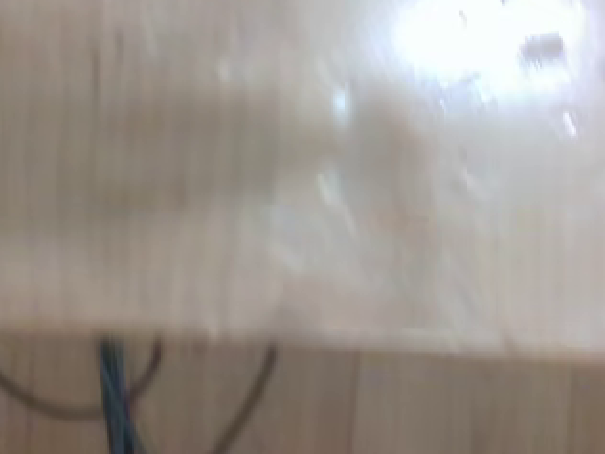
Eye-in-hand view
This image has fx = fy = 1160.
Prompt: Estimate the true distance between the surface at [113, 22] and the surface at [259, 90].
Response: Around 3.7 cm.

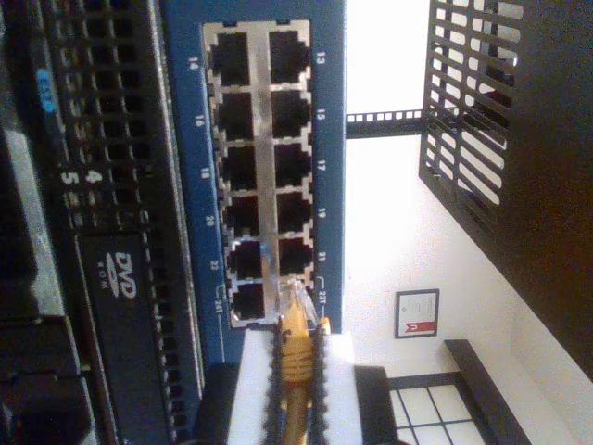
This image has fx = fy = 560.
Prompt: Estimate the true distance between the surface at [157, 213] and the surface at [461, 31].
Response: Around 38.1 cm.

